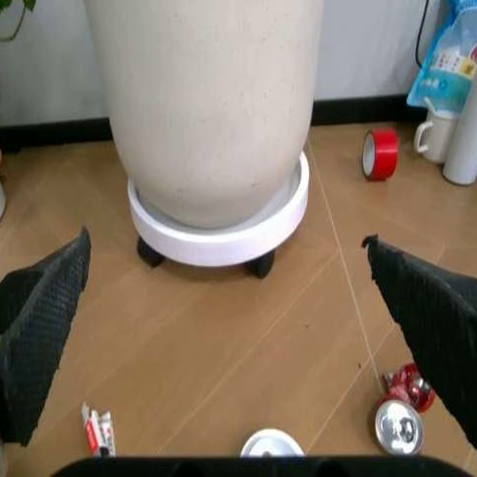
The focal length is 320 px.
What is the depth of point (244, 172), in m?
0.509
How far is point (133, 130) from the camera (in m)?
0.522
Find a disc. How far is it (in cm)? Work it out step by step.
Pixel: (271, 443)
Edge pixels: (245, 442), (297, 442)
Apparent span = 297 - 245 = 52 px
Real span ≈ 7.2 cm
Distance = focal length · real span / apparent span = 320 · 7.2 / 52 = 44.3 cm
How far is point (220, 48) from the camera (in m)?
0.412
